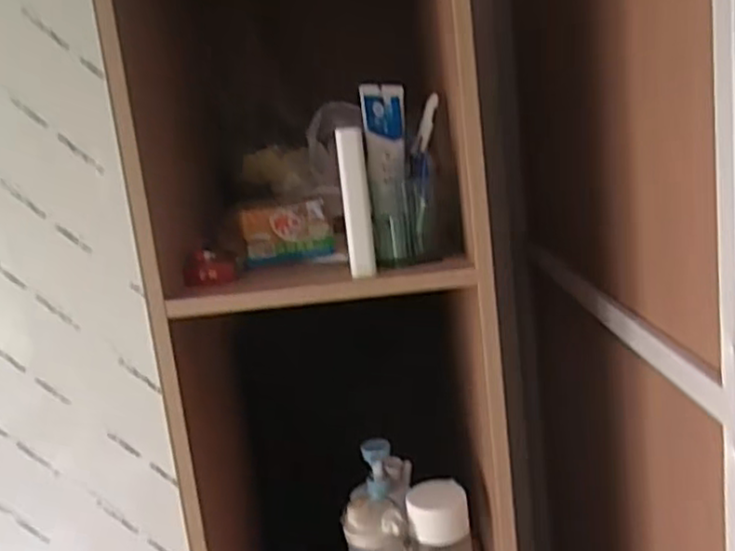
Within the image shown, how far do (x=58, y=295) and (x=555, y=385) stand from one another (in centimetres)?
100.5

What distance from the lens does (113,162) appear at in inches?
27.03

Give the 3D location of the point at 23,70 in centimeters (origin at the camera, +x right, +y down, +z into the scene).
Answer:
(-33.8, -20.2, 67.6)

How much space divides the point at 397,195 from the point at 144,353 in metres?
0.32

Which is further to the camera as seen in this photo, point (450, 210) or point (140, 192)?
point (450, 210)

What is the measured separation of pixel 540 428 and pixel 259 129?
858 millimetres

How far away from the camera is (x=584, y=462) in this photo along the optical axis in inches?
55.01

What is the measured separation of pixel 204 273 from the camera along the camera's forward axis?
0.79m

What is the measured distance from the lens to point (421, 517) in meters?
0.82

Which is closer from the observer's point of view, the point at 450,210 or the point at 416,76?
the point at 450,210

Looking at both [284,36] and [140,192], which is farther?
[284,36]

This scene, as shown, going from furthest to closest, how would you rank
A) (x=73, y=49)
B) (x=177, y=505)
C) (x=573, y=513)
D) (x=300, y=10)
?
1. (x=573, y=513)
2. (x=300, y=10)
3. (x=177, y=505)
4. (x=73, y=49)

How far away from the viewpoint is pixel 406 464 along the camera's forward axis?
0.96 m

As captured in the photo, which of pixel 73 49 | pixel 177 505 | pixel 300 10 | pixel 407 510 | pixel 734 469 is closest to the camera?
pixel 734 469

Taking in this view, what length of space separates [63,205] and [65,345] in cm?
14.8

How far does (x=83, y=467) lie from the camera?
0.76m

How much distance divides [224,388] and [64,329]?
0.751 feet

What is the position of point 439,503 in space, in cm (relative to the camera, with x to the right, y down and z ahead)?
(8.6, 27.3, 82.2)

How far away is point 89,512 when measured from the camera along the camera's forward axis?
0.76 meters

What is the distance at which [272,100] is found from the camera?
101.9 cm

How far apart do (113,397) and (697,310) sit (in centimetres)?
58.8

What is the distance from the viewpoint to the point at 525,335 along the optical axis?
54.56 inches

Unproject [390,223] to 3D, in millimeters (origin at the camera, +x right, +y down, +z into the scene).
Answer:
(25, -57, 753)
